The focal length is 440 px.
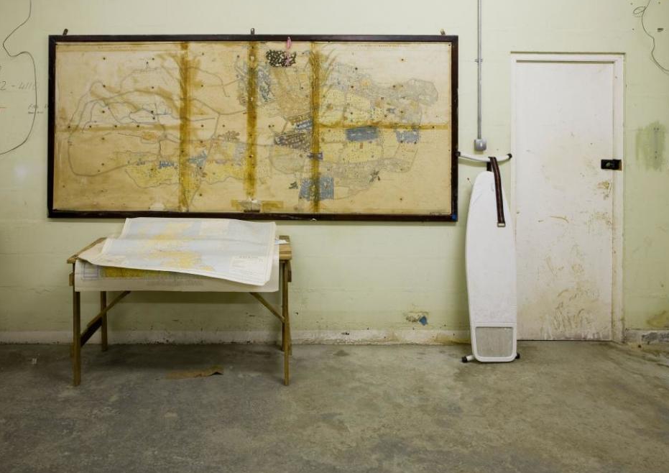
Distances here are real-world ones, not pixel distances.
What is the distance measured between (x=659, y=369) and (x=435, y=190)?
1.69 metres

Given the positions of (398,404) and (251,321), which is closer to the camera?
(398,404)

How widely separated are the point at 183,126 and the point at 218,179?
0.42 m

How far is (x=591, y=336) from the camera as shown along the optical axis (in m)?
3.03

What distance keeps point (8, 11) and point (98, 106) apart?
33.6 inches

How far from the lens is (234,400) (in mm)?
2161

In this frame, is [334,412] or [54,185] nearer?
[334,412]

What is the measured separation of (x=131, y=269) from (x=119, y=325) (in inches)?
39.2

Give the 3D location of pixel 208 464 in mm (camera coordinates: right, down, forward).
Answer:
(-477, 863, 1654)

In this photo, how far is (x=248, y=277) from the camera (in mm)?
2133

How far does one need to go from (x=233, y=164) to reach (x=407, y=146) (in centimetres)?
115

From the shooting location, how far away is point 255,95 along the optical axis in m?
2.86

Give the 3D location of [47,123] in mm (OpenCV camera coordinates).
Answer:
(-1907, -750, 2890)

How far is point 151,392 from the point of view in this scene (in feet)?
7.38

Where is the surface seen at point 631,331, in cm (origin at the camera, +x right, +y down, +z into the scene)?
(204, 65, 301)

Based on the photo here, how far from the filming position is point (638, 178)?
296 centimetres

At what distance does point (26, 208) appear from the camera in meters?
2.92

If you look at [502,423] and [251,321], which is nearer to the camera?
[502,423]

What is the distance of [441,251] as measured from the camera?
2.96 m

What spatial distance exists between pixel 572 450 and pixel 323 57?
8.29 ft

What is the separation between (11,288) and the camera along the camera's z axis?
2953mm
